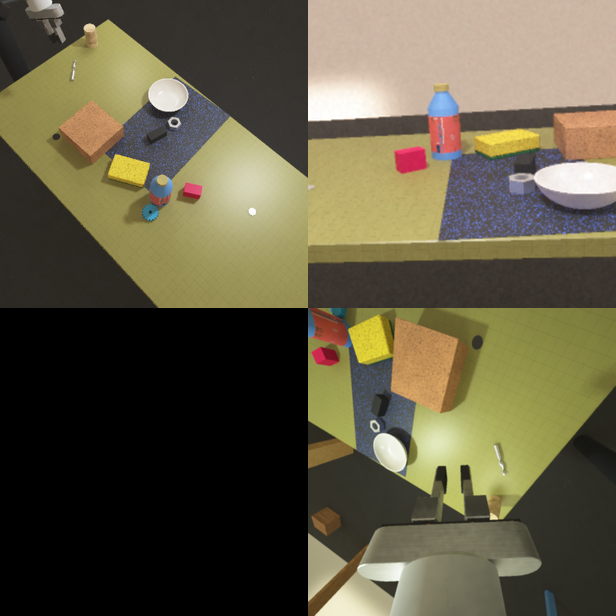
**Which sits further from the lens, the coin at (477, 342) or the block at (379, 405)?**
The block.

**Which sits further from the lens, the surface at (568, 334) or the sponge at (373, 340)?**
The sponge at (373, 340).

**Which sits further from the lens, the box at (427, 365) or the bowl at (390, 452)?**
The bowl.

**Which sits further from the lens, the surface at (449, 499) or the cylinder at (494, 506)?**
The surface at (449, 499).

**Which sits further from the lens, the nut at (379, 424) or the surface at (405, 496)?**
The surface at (405, 496).

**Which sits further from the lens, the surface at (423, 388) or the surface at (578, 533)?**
The surface at (578, 533).

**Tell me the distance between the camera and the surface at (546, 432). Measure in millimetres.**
Around 334 millimetres.

